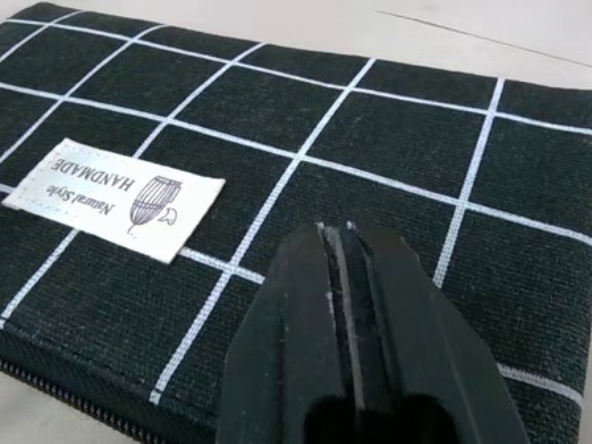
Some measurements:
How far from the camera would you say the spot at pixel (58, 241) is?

124 mm

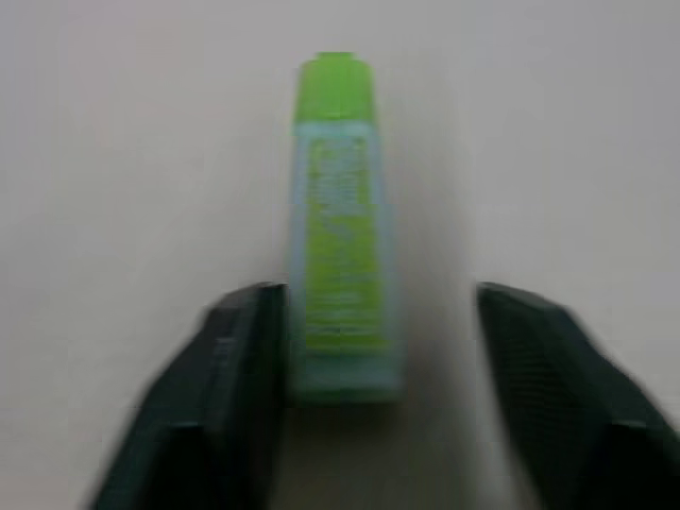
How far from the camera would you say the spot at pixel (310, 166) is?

104 mm

